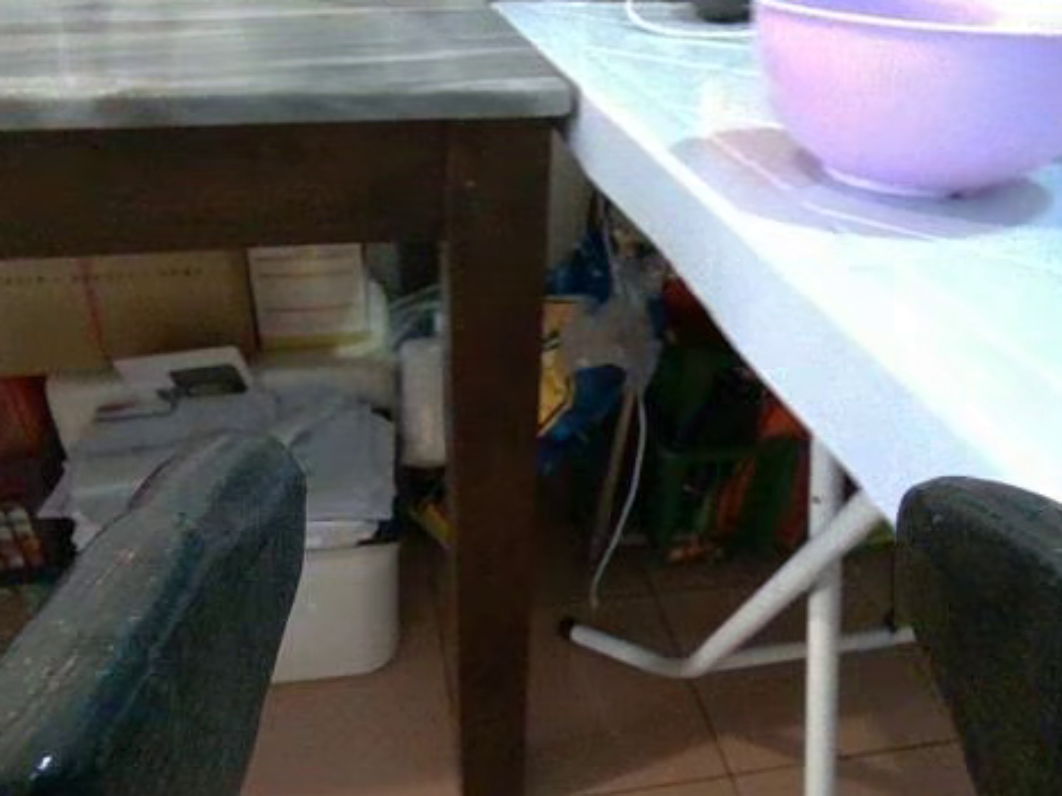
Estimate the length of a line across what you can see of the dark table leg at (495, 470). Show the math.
Actual span: about 6.0 cm
Edges: (451, 469), (533, 471)
Span in pixels = sqrt((533 - 451)^2 + (471 - 469)^2) = 82 px
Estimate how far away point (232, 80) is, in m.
0.477
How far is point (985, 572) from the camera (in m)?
0.085
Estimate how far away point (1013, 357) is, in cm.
24.5
